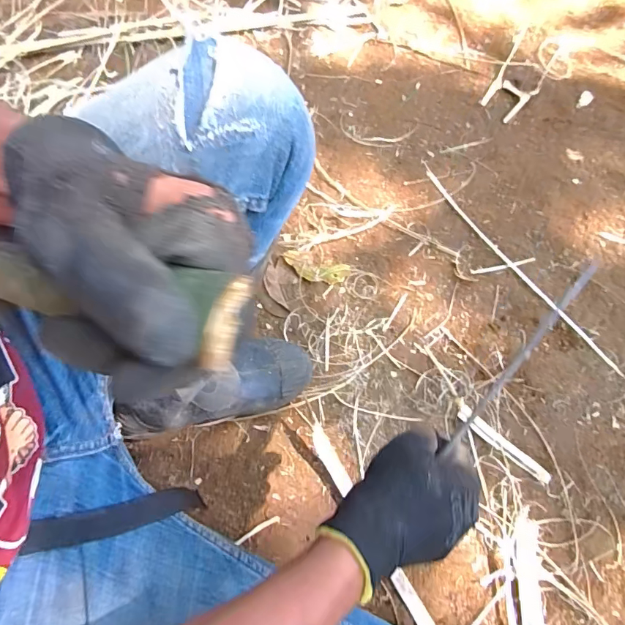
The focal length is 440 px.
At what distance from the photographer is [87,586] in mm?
334

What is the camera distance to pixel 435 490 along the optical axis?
31.7 centimetres

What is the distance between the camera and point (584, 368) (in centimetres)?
63.2

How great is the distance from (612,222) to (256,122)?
0.70 metres

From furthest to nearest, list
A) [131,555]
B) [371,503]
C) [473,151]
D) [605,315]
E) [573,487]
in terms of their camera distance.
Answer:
[473,151], [605,315], [573,487], [131,555], [371,503]

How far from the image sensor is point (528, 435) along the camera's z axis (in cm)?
60.4

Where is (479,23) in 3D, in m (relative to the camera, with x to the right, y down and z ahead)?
(0.336, -0.580, 0.879)

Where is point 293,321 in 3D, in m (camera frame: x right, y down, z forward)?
(-0.028, 0.014, 0.650)

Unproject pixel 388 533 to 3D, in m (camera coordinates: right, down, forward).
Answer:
(0.052, 0.151, 0.299)

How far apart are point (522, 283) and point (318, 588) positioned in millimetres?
568

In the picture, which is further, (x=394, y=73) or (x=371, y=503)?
(x=394, y=73)

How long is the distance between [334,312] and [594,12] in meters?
0.88

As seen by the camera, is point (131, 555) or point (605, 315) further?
point (605, 315)

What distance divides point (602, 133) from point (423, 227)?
15.31 inches

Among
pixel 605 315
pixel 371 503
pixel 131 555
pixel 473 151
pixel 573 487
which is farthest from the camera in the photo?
pixel 473 151

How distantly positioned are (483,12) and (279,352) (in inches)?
32.40

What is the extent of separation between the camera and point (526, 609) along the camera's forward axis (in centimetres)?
54.0

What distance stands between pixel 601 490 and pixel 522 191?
0.47 meters

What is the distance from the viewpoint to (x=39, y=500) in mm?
336

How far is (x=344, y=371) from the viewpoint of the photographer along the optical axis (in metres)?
0.63

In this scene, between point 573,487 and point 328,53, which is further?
point 328,53

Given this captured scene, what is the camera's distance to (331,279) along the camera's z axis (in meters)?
0.68

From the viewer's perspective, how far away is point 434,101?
31.32 inches
